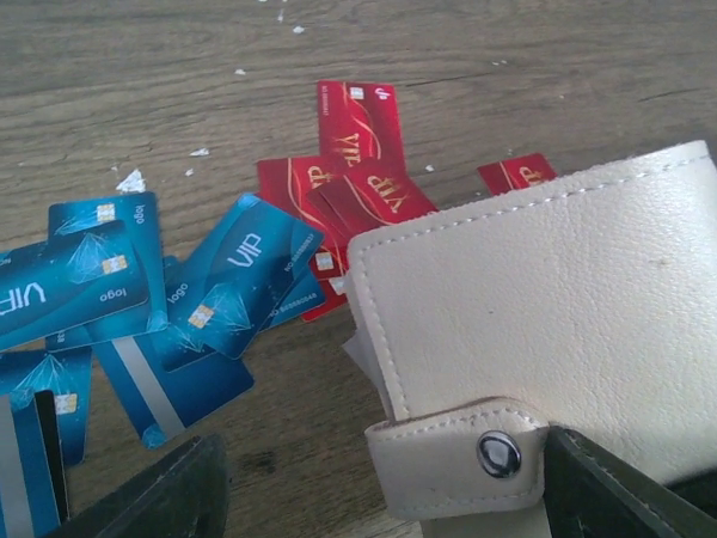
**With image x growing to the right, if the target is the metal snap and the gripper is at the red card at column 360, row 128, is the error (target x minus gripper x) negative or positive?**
Positive

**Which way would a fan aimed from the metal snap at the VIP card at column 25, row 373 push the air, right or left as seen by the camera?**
Left

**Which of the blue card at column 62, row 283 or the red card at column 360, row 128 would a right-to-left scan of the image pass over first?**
The red card

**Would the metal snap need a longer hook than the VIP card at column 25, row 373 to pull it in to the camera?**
No

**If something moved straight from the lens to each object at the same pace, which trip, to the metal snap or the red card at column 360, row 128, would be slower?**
The red card

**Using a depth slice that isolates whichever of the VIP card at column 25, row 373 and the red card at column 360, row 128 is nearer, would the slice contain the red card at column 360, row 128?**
No

